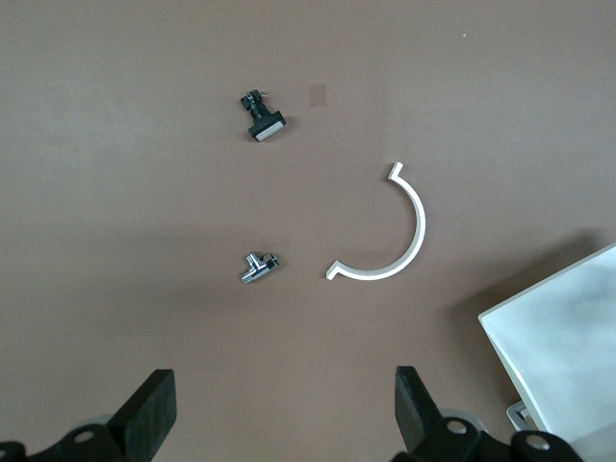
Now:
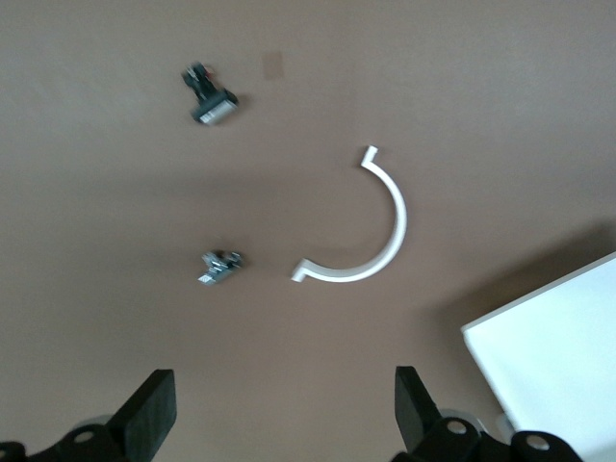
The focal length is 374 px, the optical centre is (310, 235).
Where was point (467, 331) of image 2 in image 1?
[483, 318]
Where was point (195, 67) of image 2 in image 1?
[253, 93]
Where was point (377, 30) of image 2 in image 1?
[403, 70]
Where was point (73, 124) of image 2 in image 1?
[139, 137]
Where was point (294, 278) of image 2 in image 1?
[324, 277]
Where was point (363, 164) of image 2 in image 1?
[390, 177]
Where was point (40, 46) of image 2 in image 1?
[120, 72]
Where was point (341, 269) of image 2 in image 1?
[367, 269]
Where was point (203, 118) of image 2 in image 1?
[256, 135]
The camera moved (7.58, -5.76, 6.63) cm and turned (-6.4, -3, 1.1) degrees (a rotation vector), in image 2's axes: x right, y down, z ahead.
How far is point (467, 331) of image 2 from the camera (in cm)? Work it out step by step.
Match in image 1: (483, 318)
Lens distortion: small
Without the rotation = (483, 318) rotated by (6.4, 3, -1.1) degrees = (505, 273)
Shift in y = 273 - 331 = -58 px
Pixels from centre = 273 - 235 = 38 px
Depth = (focal length * move down - pixels from centre * move ahead) / shift = (374 * (-5.76) - 38 * 6.63) / (-58) = (-2154.24 - 251.94) / (-58) = -2406.18 / (-58) = 41.5 cm
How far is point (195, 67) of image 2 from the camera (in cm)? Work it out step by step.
Match in image 1: (253, 93)
Lens distortion: small
Without the rotation = (253, 93) rotated by (6.4, 3, -1.1) degrees = (267, 45)
Shift in x = 267 - 195 = 72 px
Pixels from centre = 267 - 310 = -43 px
Depth = (focal length * move right - pixels from centre * move ahead) / shift = (374 * 7.58 - (-43) * 6.63) / 72 = (2834.92 - (-285.09)) / 72 = 3120.01 / 72 = 43.3 cm
